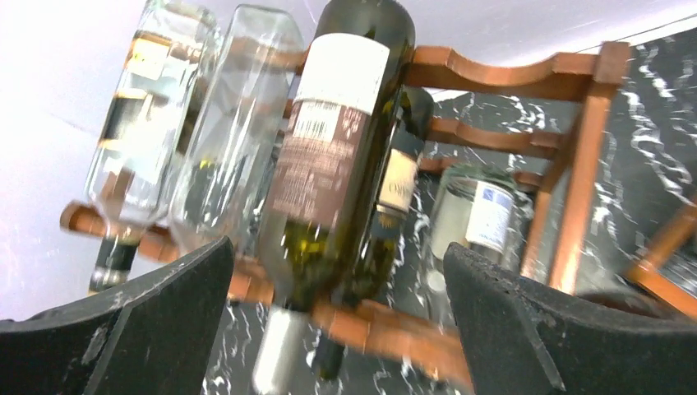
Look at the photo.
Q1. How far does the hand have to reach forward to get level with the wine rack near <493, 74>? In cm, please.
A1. About 16 centimeters, forward only.

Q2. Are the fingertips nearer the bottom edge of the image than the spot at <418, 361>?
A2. No.

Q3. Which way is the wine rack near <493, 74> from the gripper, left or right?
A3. Right, no doubt.

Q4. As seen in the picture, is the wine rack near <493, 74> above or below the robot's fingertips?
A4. In the picture, the wine rack near <493, 74> is above the robot's fingertips.

